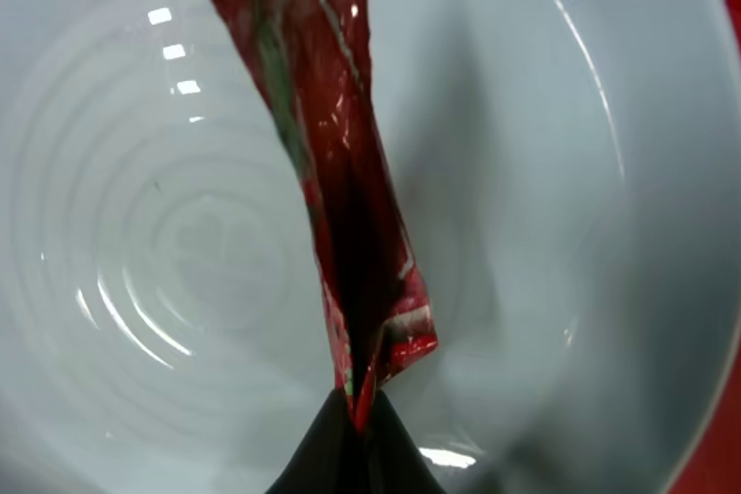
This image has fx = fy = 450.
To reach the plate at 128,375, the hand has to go left.
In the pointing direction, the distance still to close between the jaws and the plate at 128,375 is 1.0 cm.
